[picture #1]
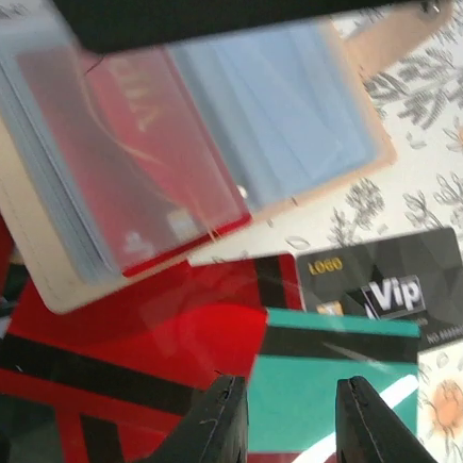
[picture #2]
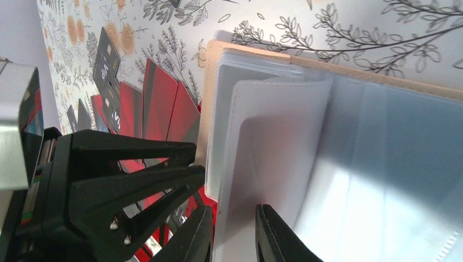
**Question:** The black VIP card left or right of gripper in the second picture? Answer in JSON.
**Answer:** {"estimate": "left"}

